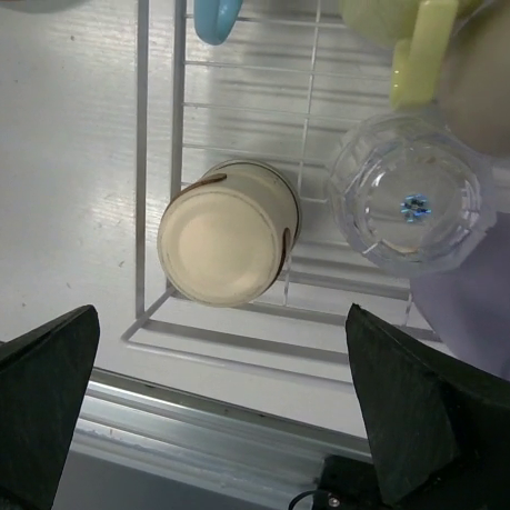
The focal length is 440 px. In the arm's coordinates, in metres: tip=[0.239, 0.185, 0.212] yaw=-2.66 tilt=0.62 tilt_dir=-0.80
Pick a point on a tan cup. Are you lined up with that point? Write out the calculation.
Tan cup: at (227, 233)
Going straight down, the gripper lands at: (255, 262)
Gap right in the picture ≈ -0.014 m
Gap up in the picture ≈ 0.014 m
Picture right, in the arm's axes = (cos(yaw), sin(yaw)) = (cos(-2.66), sin(-2.66)) = (-0.886, -0.463)
Picture up, in the arm's axes = (-sin(yaw), cos(yaw)) = (0.463, -0.886)
Move = gap right × picture right + gap up × picture up = -0.014 × (-0.886, -0.463) + 0.014 × (0.463, -0.886) = (0.019, -0.006) m
Target = tip + move = (0.239, 0.185) + (0.019, -0.006) = (0.258, 0.179) m
Length of the move = √(0.019² + (-0.006)²) = 0.01992 m
Lined up (within 0.02 m)? 0.01992 < 0.02, so yes
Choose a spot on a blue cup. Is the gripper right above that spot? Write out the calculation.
Blue cup: at (218, 17)
Going straight down, the gripper lands at: (255, 262)
Gap right in the picture ≈ -0.028 m
Gap up in the picture ≈ 0.121 m
Picture right, in the arm's axes = (cos(yaw), sin(yaw)) = (cos(-2.66), sin(-2.66)) = (-0.886, -0.463)
Picture up, in the arm's axes = (-sin(yaw), cos(yaw)) = (0.463, -0.886)
Move = gap right × picture right + gap up × picture up = -0.028 × (-0.886, -0.463) + 0.121 × (0.463, -0.886) = (0.081, -0.094) m
Target = tip + move = (0.239, 0.185) + (0.081, -0.094) = (0.320, 0.091) m
Length of the move = √(0.081² + (-0.094)²) = 0.124 m
Lined up (within 0.02 m)? 0.124 ≥ 0.02, so no
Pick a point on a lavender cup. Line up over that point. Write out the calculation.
Lavender cup: at (493, 306)
Going straight down, the gripper lands at: (255, 262)
Gap right in the picture ≈ 0.104 m
Gap up in the picture ≈ -0.007 m
Picture right, in the arm's axes = (cos(yaw), sin(yaw)) = (cos(-2.66), sin(-2.66)) = (-0.886, -0.463)
Picture up, in the arm's axes = (-sin(yaw), cos(yaw)) = (0.463, -0.886)
Move = gap right × picture right + gap up × picture up = 0.104 × (-0.886, -0.463) + (-0.007) × (0.463, -0.886) = (-0.095, -0.042) m
Target = tip + move = (0.239, 0.185) + (-0.095, -0.042) = (0.144, 0.143) m
Length of the move = √((-0.095)² + (-0.042)²) = 0.104 m
Lined up already (within 0.02 m)? 0.104 ≥ 0.02, so no
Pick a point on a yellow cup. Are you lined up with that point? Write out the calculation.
Yellow cup: at (421, 50)
Going straight down, the gripper lands at: (255, 262)
Gap right in the picture ≈ 0.071 m
Gap up in the picture ≈ 0.096 m
Picture right, in the arm's axes = (cos(yaw), sin(yaw)) = (cos(-2.66), sin(-2.66)) = (-0.886, -0.463)
Picture up, in the arm's axes = (-sin(yaw), cos(yaw)) = (0.463, -0.886)
Move = gap right × picture right + gap up × picture up = 0.071 × (-0.886, -0.463) + 0.096 × (0.463, -0.886) = (-0.018, -0.118) m
Target = tip + move = (0.239, 0.185) + (-0.018, -0.118) = (0.221, 0.067) m
Length of the move = √((-0.018)² + (-0.118)²) = 0.119 m
Lined up (within 0.02 m)? 0.119 ≥ 0.02, so no
